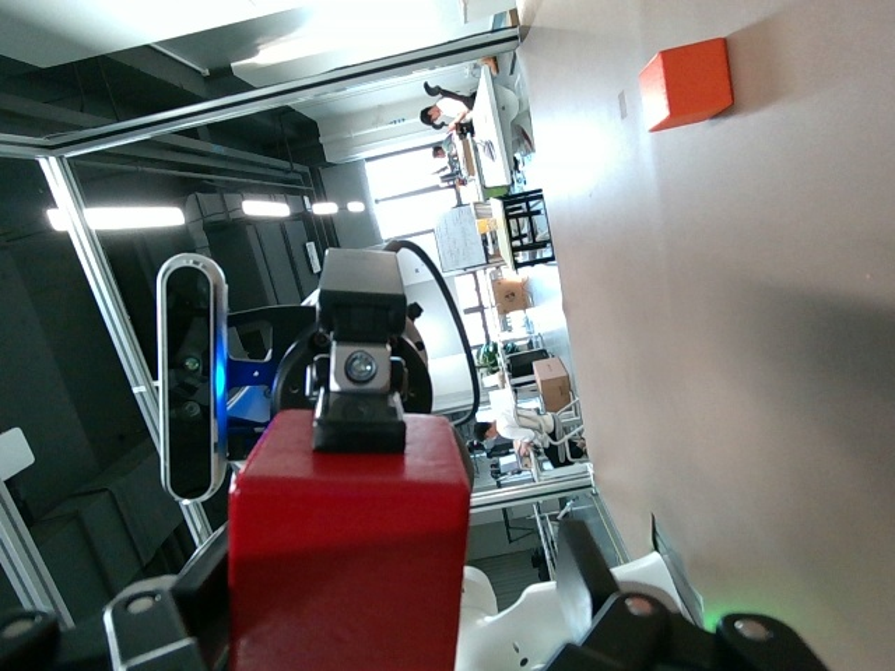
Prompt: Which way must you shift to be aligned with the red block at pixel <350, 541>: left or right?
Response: Left.

